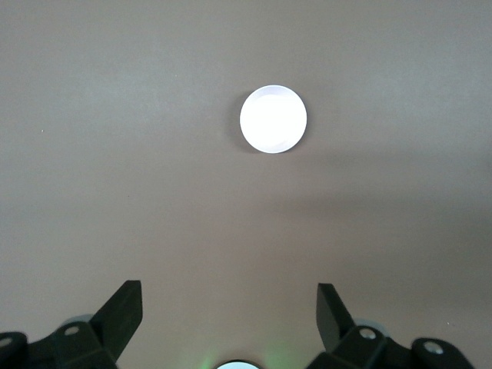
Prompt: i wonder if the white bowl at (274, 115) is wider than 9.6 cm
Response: Yes.

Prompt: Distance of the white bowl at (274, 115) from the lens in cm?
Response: Approx. 56.5 cm.

